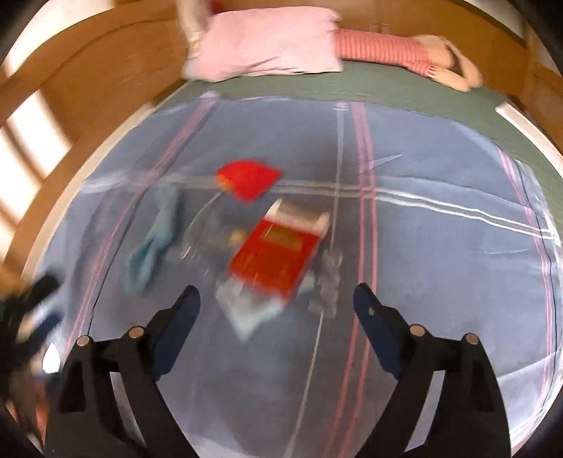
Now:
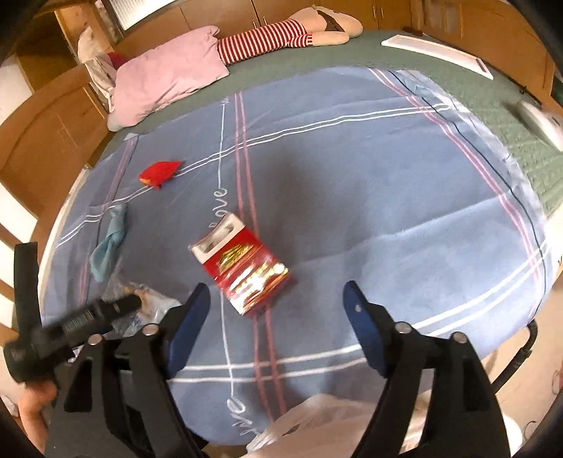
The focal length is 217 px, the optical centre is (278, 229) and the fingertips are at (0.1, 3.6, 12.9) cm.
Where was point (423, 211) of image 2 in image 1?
[500, 364]
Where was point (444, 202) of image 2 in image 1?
[515, 358]
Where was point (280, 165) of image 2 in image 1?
[414, 254]
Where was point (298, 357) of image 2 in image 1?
out of view
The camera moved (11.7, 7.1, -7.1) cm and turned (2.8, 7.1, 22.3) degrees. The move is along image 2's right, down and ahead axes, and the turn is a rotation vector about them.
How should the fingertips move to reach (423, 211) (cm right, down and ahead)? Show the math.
Match in image 1: (500, 364)
Lens distortion: too large to triangulate
Estimated depth ≈ 19.4 cm
Right of the camera ≈ 15.5 cm
Down from the camera ≈ -1.9 cm
Offset = (right, down, depth) − fingertips = (15.5, -1.9, 19.4) − (0.1, 3.6, 12.9) = (15.4, -5.5, 6.5) cm
Would the fingertips close on that exact spot? no
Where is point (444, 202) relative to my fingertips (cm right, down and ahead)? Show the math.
Match in image 1: (515, 358)
Lens distortion: too large to triangulate
Estimated depth ≈ 19.1 cm
Right of the camera ≈ 18.8 cm
Down from the camera ≈ -3.0 cm
Offset = (right, down, depth) − fingertips = (18.8, -3.0, 19.1) − (0.1, 3.6, 12.9) = (18.7, -6.6, 6.2) cm
Would the fingertips close on that exact spot? no
